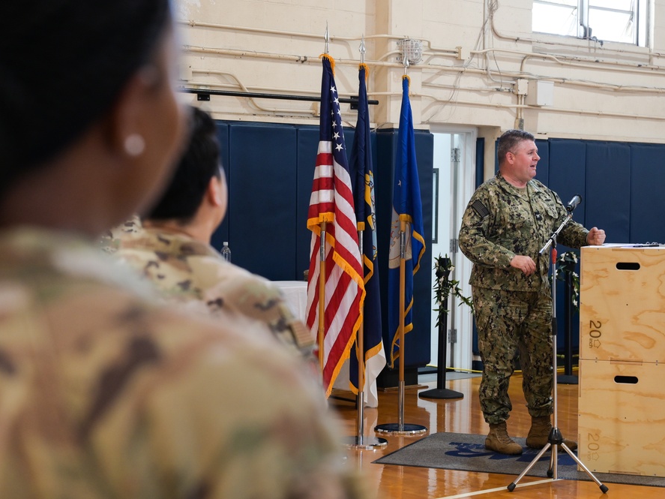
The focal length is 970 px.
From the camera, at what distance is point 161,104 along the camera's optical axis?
0.59 metres

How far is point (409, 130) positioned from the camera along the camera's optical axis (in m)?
6.88

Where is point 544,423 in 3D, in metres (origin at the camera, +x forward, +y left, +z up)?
(5.73, -1.26, -1.03)

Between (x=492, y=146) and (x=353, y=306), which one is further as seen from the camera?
(x=492, y=146)

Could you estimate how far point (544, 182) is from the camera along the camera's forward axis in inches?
361

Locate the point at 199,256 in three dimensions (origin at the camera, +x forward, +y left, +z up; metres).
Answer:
(1.64, 0.23, -0.01)

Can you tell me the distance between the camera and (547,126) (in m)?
9.24

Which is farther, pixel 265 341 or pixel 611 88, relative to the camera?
pixel 611 88

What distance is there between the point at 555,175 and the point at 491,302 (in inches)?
155

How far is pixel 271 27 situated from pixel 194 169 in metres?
6.16

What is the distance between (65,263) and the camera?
54 centimetres

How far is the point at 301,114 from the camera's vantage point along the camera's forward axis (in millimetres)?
7857

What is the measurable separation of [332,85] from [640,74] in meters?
4.81

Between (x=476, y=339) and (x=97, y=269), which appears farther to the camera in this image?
(x=476, y=339)

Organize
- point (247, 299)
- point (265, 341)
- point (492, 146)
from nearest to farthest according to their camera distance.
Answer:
1. point (265, 341)
2. point (247, 299)
3. point (492, 146)

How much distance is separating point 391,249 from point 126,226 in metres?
4.58

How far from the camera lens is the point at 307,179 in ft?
25.6

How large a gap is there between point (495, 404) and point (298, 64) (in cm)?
343

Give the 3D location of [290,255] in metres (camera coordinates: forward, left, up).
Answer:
(7.72, 0.34, -0.05)

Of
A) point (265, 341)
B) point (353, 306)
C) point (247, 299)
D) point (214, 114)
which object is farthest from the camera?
point (214, 114)

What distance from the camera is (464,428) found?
659cm

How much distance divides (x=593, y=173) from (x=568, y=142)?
45 centimetres

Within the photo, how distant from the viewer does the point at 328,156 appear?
243 inches
